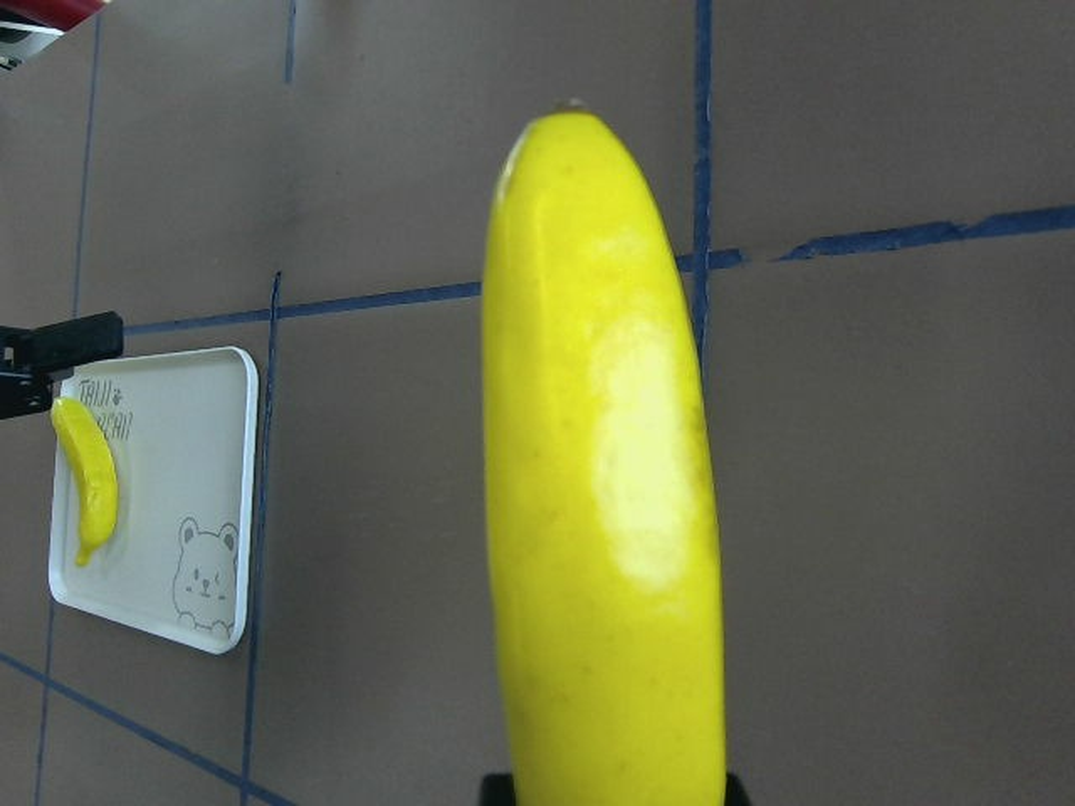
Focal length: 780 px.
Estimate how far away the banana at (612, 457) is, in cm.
11.9
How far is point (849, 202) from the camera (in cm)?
38.6
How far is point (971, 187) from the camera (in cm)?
35.3
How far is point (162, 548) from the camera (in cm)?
75.0
